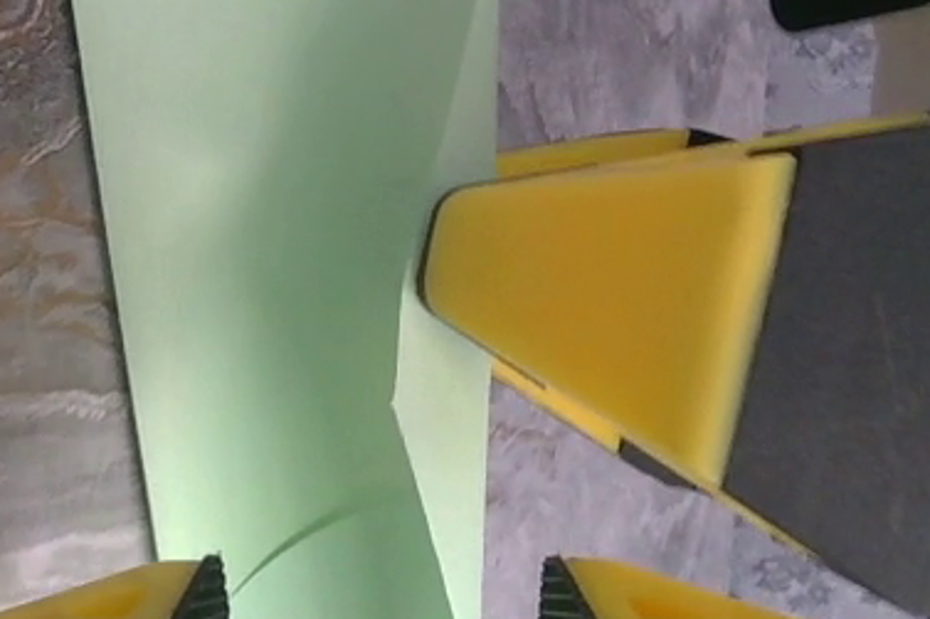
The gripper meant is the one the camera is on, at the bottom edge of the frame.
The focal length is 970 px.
Should the arm shift up or down, in the image from its camera, to be aimed at the mint-green paper sheet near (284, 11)? Return JSON.
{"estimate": "up"}
In the left-right direction, how far is the mint-green paper sheet from the fingers (m)? Return JSON. Positive means left.
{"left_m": 0.014}
If we only count the gripper's forward direction, how far is the mint-green paper sheet from the fingertips (m)? Return JSON.
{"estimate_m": 0.064}
